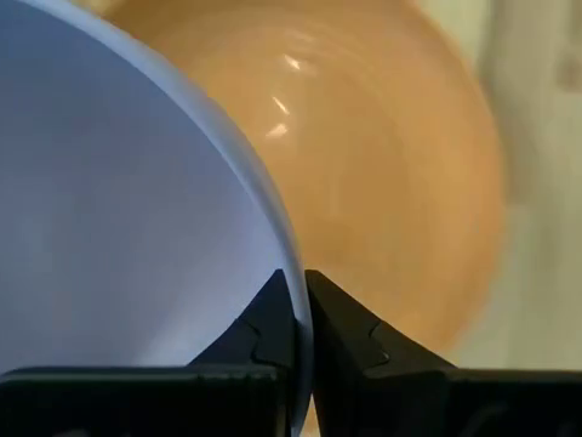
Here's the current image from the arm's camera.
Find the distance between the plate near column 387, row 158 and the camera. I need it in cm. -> 23.8
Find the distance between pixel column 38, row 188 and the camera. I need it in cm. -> 11.5
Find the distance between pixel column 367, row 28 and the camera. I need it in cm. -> 23.5
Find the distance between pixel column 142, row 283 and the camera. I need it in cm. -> 12.4
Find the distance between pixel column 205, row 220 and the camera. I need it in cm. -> 11.0
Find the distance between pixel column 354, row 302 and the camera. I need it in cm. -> 8.3
